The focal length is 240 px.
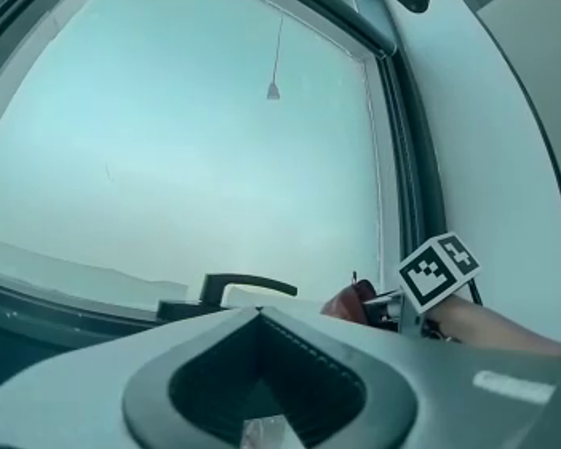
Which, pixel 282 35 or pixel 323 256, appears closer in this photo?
pixel 323 256

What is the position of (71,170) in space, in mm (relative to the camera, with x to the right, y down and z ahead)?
(-261, -62, 232)

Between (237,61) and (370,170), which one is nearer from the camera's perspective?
(237,61)

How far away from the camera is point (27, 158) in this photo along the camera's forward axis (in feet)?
0.654

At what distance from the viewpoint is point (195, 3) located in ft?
1.195

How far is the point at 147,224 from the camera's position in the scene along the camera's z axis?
280 mm

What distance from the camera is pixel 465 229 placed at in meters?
0.463

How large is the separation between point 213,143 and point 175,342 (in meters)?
0.326

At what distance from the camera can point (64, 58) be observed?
225mm

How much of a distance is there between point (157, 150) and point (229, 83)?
7.54 inches

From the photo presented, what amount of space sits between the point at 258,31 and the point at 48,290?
614mm

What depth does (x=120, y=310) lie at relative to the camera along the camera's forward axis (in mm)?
234

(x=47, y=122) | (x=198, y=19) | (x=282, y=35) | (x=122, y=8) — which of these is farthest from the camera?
(x=282, y=35)

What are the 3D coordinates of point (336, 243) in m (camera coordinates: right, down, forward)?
(0.105, 0.037, 0.456)

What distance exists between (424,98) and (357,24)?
0.277 m

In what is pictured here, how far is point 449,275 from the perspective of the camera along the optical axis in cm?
24.8

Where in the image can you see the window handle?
(213, 286)

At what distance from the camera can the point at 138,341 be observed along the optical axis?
0.241ft
